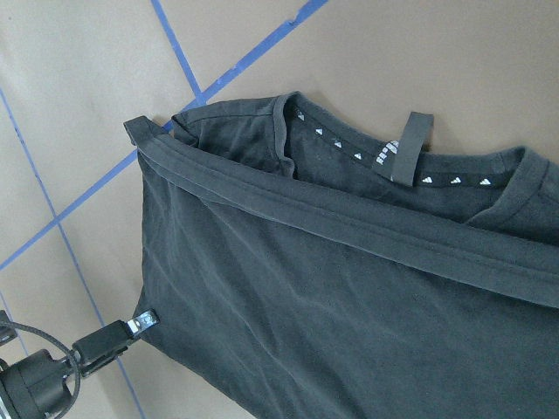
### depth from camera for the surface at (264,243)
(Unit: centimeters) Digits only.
40.5

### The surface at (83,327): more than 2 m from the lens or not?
no

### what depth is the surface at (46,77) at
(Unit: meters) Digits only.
0.572

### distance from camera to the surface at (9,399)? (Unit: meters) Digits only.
0.440

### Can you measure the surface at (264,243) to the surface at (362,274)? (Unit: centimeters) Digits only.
10.6

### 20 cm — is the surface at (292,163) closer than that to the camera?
no

